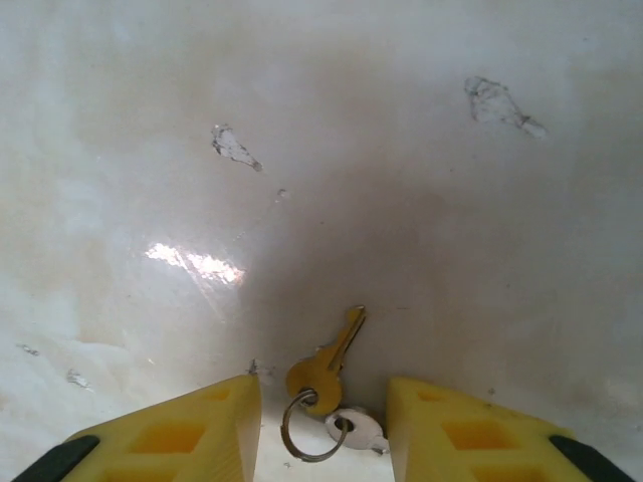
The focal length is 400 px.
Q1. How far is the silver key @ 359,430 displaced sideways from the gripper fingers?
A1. 0.9 centimeters right

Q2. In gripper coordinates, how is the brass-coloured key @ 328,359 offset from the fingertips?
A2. 0.1 centimeters right, 0.9 centimeters up, 0.2 centimeters forward

